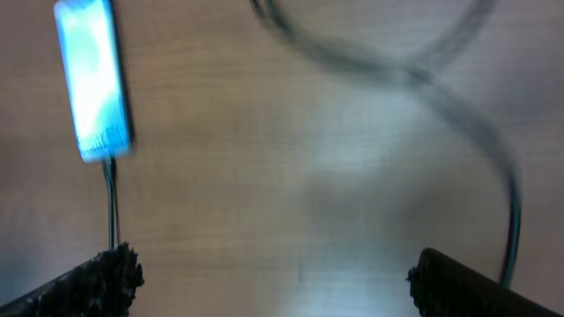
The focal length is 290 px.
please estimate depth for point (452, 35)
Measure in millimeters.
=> Close to 185 mm.
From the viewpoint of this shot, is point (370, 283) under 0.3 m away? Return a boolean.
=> true
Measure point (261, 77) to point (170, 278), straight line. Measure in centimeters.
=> My estimate is 20.5 cm.
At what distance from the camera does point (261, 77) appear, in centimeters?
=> Its depth is about 23.7 cm.
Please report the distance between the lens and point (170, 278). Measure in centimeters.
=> Roughly 27.1 cm from the viewpoint.
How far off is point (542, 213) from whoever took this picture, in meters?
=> Roughly 0.167 m.
